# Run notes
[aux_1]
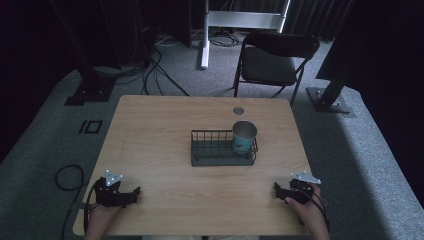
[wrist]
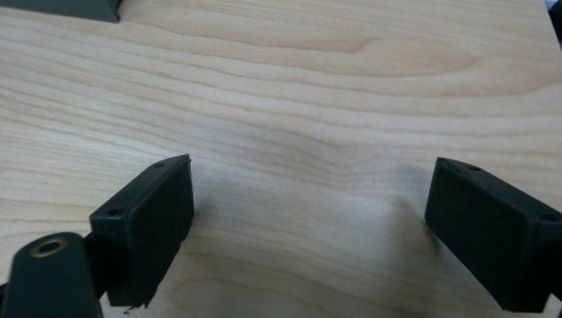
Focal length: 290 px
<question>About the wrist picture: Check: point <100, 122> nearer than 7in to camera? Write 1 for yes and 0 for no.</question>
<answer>1</answer>
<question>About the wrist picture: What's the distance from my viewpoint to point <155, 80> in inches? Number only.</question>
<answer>5</answer>
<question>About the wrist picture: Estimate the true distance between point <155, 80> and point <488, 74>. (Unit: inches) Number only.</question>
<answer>6</answer>
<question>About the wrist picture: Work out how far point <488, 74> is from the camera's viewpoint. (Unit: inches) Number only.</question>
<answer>5</answer>
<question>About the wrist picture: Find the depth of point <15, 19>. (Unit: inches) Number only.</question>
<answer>6</answer>
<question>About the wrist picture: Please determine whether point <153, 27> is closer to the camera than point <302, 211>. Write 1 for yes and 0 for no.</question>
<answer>0</answer>
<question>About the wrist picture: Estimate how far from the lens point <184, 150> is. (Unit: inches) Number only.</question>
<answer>4</answer>
